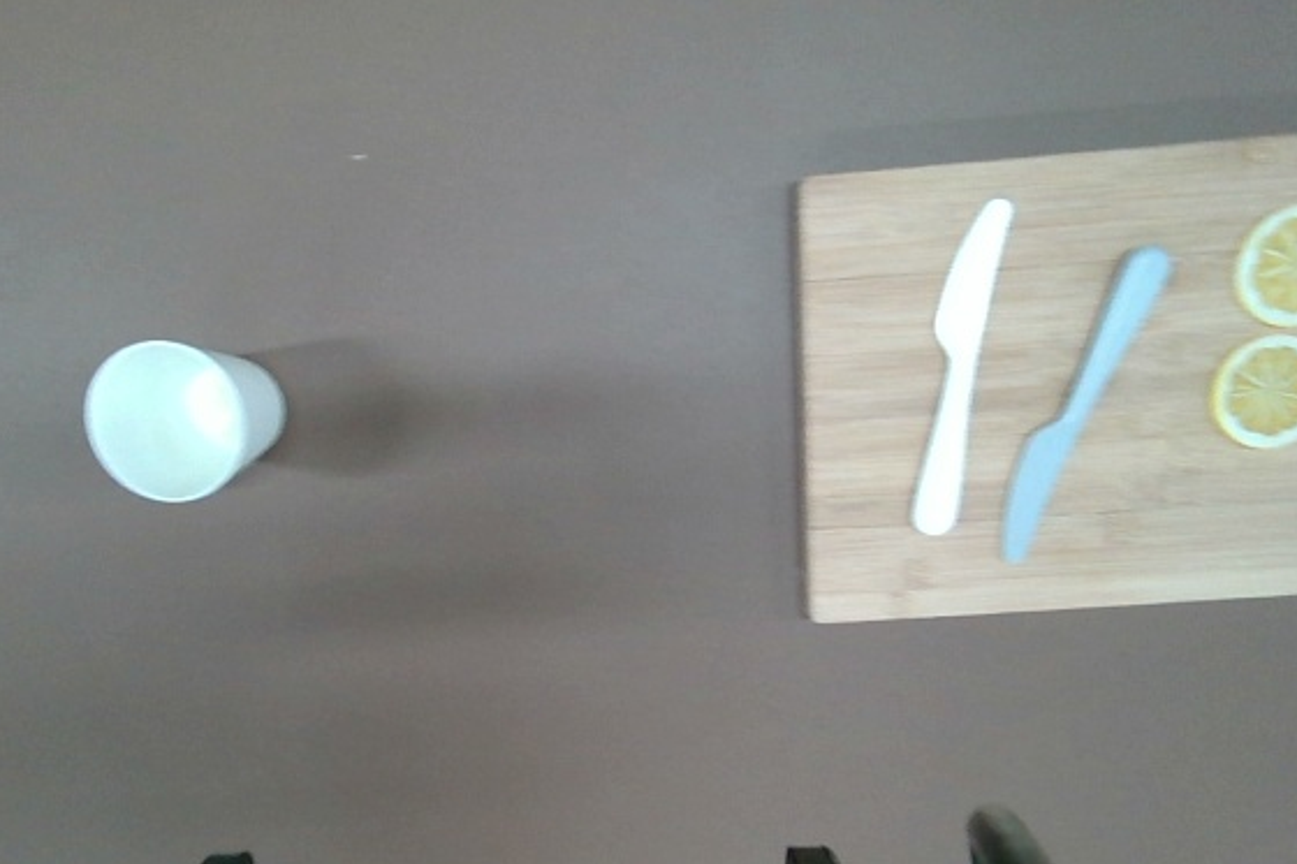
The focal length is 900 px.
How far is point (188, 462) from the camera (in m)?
0.452
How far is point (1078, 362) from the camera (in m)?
0.465
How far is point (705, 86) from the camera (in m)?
0.453
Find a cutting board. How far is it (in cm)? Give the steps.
Location: (1163, 510)
Edges: (1049, 156), (1075, 605)
Size in pixels = √((1075 - 1049)² + (605 - 156)²) = 450 px
Real size ≈ 23.7 cm
Distance from the camera = focal length · real size / size in pixels = 900 · 23.7 / 450 = 47.4 cm
